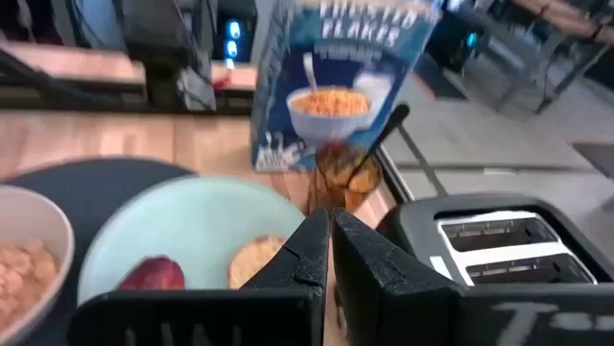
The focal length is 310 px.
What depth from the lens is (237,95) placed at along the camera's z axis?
59.7 centimetres

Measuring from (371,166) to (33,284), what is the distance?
15.09 inches

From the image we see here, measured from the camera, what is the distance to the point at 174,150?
19.23 inches

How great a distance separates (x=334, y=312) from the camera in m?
0.372

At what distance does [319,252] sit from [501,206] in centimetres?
31.9

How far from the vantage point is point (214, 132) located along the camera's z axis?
539 mm

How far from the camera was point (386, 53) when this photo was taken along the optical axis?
1.341 feet

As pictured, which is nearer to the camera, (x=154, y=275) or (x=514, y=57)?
(x=154, y=275)

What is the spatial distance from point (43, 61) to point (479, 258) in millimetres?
735

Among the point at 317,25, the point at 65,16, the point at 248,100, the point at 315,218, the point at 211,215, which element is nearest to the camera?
the point at 315,218

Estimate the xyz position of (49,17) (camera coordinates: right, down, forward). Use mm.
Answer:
(-1174, -705, 1421)

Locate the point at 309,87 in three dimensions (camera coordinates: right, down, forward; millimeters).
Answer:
(5, -110, 410)

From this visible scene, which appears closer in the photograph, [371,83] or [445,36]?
[371,83]

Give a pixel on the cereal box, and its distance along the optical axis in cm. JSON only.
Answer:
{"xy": [336, 86], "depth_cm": 42.3}

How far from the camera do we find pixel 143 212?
38.9 centimetres

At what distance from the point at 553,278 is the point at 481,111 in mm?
2860

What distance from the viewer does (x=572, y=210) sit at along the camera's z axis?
6.727ft

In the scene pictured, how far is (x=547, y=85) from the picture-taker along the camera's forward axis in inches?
117.09
